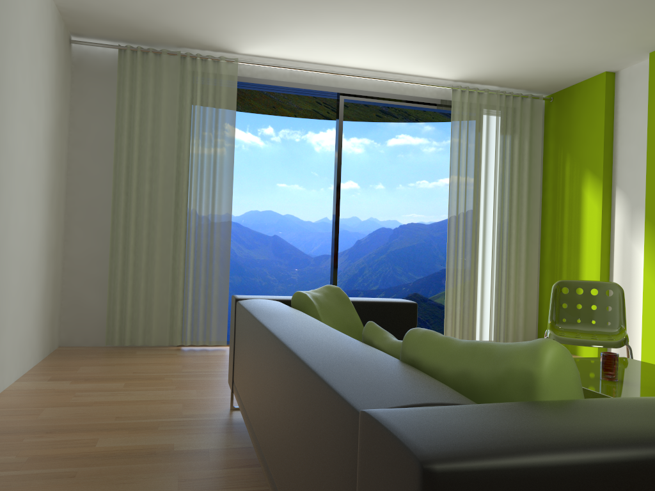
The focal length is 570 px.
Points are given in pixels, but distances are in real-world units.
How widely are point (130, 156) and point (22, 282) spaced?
1.63 m

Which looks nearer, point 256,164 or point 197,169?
point 197,169

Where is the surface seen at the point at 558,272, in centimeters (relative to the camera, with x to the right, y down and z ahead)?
(232, 27, 570)

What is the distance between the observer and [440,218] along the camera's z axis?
1156 centimetres

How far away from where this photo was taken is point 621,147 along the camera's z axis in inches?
200

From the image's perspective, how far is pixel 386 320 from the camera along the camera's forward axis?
3094mm

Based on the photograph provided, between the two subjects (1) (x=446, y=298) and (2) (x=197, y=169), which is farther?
(1) (x=446, y=298)

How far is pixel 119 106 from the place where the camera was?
4876 mm

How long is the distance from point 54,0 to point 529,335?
5.16 metres

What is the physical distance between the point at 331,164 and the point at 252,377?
32.4ft

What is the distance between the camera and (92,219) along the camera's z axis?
16.1 ft

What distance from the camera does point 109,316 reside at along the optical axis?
4.84 m

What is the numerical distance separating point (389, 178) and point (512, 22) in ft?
24.9

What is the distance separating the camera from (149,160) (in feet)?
16.1

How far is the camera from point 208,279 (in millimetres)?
5041

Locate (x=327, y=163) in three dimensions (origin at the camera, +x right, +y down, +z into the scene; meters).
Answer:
(-0.01, -1.71, 11.78)

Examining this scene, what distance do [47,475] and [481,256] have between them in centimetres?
446

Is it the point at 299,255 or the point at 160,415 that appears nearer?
the point at 160,415

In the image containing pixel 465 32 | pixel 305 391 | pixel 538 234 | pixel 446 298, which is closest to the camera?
pixel 305 391

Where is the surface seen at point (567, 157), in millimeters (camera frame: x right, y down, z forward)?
(2384, -875, 5646)

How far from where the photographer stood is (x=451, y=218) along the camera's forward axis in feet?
18.5

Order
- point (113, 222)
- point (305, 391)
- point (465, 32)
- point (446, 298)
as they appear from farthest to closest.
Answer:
point (446, 298), point (113, 222), point (465, 32), point (305, 391)

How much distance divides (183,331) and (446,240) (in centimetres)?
754
